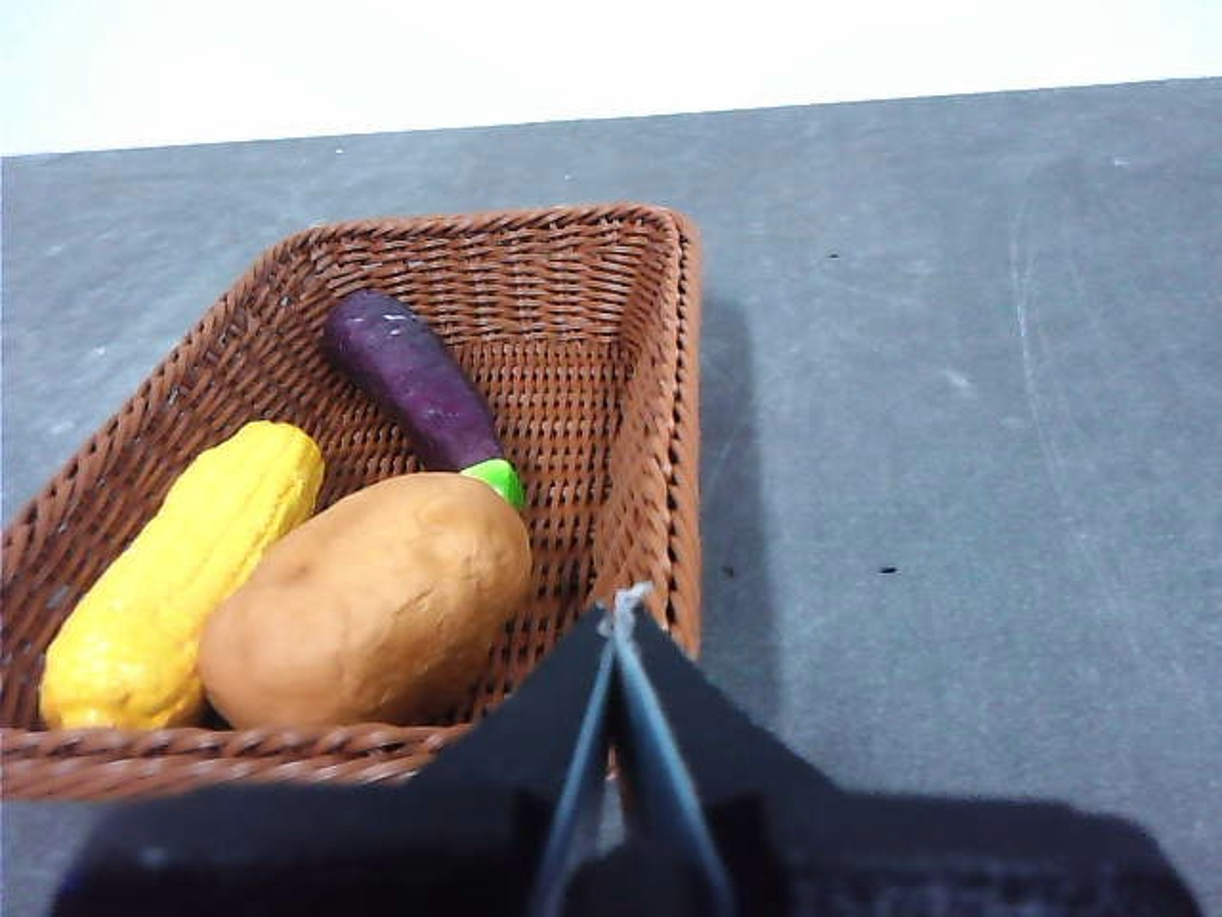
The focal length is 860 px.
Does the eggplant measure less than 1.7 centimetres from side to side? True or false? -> false
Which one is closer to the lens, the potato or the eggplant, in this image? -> the potato
